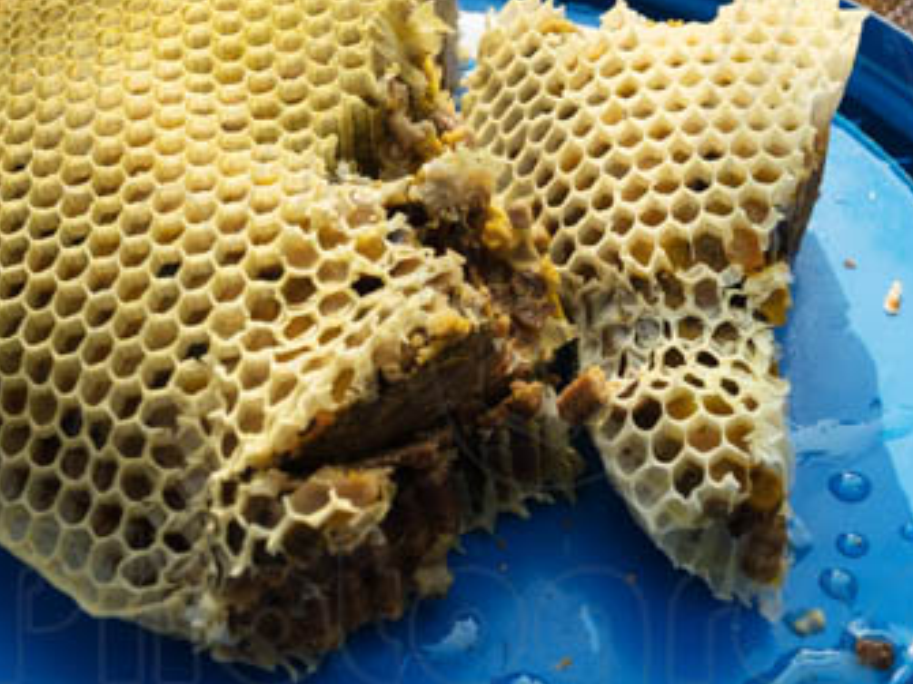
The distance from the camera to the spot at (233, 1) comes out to 0.428 meters.
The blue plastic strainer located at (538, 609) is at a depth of 0.385 meters.
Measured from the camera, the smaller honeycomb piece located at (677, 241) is 0.412 meters away.
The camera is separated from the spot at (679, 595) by 0.385 meters.
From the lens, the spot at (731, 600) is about 0.382 meters away.
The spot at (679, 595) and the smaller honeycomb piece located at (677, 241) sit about 0.077 meters from each other.
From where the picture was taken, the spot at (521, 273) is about 0.418 meters away.
